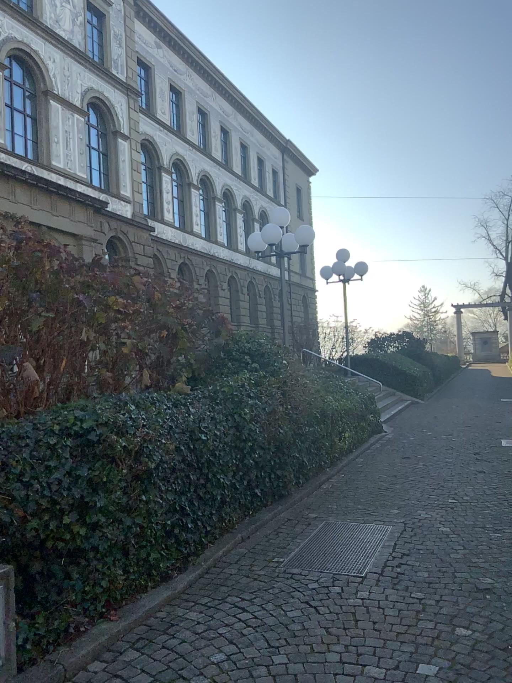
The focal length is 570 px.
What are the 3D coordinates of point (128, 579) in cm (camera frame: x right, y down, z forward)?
(-83, 160, 372)

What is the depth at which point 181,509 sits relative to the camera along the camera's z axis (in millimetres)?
4602

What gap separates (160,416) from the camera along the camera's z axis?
4.44m

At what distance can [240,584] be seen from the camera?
4055 mm

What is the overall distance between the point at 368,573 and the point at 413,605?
543 mm

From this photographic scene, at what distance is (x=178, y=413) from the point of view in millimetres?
4777

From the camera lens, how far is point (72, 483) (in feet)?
11.5

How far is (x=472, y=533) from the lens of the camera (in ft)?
16.1

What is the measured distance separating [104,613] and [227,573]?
104 cm

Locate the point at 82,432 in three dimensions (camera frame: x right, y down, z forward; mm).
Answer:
(-1138, 649, 3764)

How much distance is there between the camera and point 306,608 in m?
3.67

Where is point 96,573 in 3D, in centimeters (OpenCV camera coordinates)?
(-98, 148, 353)

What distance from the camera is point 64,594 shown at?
3361 mm

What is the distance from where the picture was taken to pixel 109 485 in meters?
3.71
